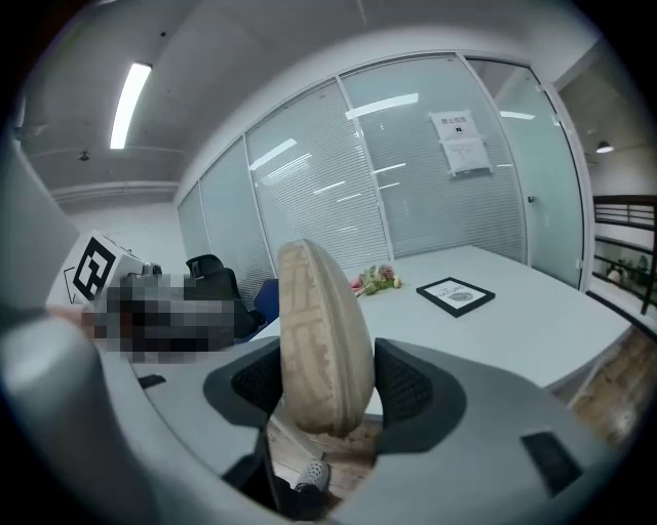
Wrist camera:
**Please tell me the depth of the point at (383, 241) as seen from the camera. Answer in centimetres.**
107.2

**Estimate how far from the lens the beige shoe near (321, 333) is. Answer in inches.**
2.9

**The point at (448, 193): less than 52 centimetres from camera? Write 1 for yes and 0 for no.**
0

